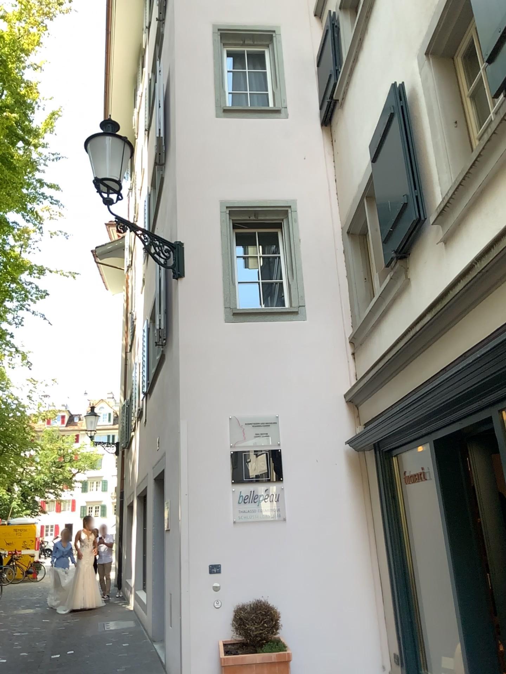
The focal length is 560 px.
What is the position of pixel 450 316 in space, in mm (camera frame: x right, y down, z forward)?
(1204, -118, 3443)

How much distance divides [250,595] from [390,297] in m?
2.85

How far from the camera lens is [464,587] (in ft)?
12.4

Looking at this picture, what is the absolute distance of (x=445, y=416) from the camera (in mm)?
3572

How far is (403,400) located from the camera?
12.5 ft

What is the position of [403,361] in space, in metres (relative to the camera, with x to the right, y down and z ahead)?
(1.11, 0.19, 4.18)

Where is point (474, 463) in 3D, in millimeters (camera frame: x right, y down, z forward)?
(1549, 902, 3953)

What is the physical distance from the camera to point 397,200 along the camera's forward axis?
164 inches

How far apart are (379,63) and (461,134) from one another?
160cm

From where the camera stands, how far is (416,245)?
4.02 meters

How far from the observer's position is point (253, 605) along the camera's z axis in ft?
15.1

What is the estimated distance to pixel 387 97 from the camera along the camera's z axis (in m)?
4.20

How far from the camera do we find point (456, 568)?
3.86 metres

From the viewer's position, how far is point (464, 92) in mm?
3479
